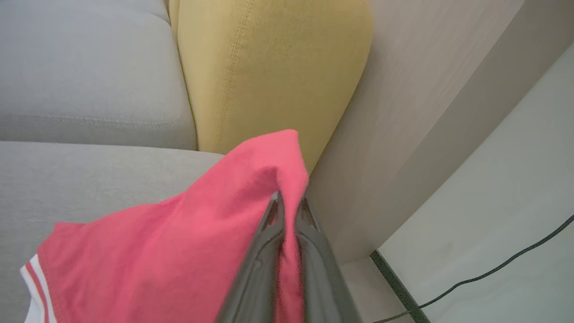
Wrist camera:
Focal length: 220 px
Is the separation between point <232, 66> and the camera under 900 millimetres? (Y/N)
Y
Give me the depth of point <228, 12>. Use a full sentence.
Seen from the camera, point <228, 12> lies at a depth of 348 millimetres.
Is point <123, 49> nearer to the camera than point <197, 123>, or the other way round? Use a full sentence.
The nearer to the camera, of point <197, 123> and point <123, 49>, is point <197, 123>.
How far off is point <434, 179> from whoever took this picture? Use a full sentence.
The picture puts point <434, 179> at a depth of 565 millimetres.
